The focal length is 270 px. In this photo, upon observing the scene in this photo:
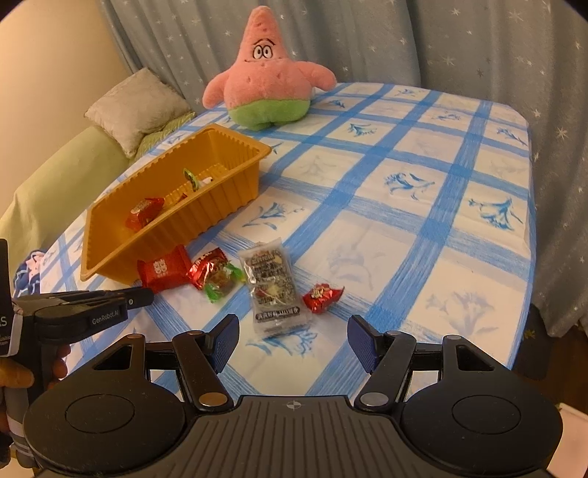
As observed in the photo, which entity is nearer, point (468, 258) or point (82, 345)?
point (468, 258)

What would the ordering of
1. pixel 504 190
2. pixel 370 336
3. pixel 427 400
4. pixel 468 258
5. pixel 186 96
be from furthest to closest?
pixel 186 96, pixel 504 190, pixel 468 258, pixel 370 336, pixel 427 400

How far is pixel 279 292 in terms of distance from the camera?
22.4 cm

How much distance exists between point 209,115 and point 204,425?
2.636 ft

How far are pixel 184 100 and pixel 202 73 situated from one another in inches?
8.33

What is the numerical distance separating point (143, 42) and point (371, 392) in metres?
1.674

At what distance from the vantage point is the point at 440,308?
19.5cm

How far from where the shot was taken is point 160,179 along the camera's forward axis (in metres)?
0.419

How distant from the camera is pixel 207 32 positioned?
0.751 meters

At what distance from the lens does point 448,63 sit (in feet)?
1.523

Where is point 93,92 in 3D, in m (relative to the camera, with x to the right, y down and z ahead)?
(-1.176, -0.949, 1.076)

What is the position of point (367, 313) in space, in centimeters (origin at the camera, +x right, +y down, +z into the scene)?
(6.0, 4.7, 21.3)

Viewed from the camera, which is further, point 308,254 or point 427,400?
point 308,254

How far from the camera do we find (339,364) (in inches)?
7.54

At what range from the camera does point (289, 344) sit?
0.213m

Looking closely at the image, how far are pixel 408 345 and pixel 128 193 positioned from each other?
0.468 m

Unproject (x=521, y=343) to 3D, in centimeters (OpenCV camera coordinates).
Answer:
(18.0, 7.1, 15.3)

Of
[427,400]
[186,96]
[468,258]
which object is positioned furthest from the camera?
[186,96]

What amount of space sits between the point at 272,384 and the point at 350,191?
227mm

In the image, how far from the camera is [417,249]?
0.237 meters

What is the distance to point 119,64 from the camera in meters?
1.121

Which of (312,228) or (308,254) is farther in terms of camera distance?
(312,228)

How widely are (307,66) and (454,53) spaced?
375mm
